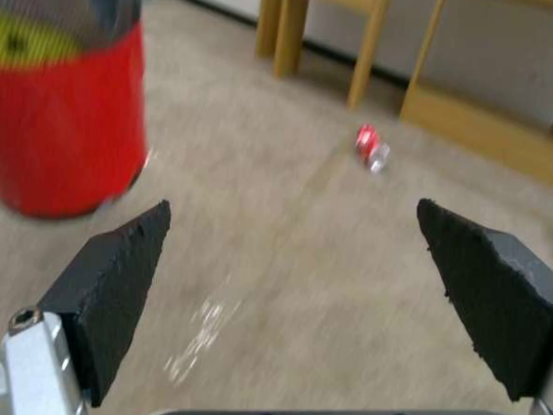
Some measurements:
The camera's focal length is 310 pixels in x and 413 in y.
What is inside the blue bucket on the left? The bucket on the left is red, not blue, and something yellow-green shows at its top.
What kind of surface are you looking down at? I'm looking at a beige floor that seems to be carpeted.
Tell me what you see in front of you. I see a red container on the left, a small red and silver can lying further back, wooden furniture legs near the wall, and the dark fingers of my gripper on either side.
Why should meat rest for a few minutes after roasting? Resting helps the meat hold on to its juices when it is sliced.
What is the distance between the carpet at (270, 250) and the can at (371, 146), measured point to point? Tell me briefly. 47.2 cm or so.
